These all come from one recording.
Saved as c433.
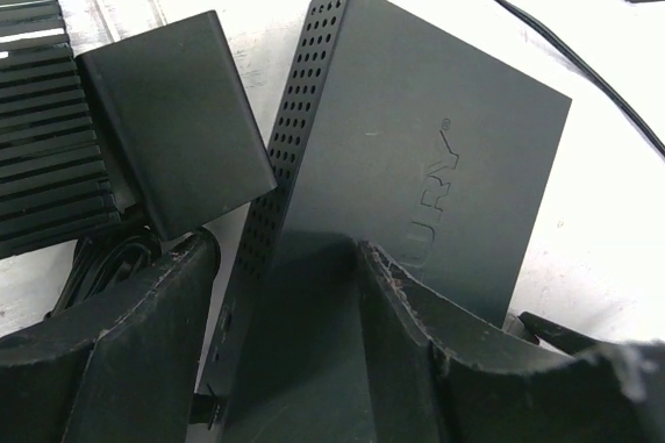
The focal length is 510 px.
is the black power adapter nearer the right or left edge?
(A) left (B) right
(A)
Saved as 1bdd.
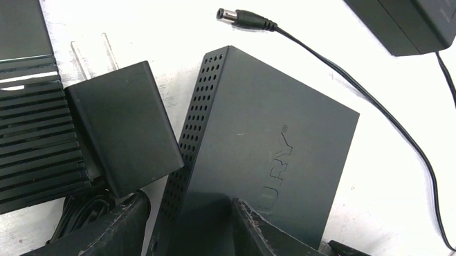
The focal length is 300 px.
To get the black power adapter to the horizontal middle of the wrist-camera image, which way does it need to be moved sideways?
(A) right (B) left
(A)
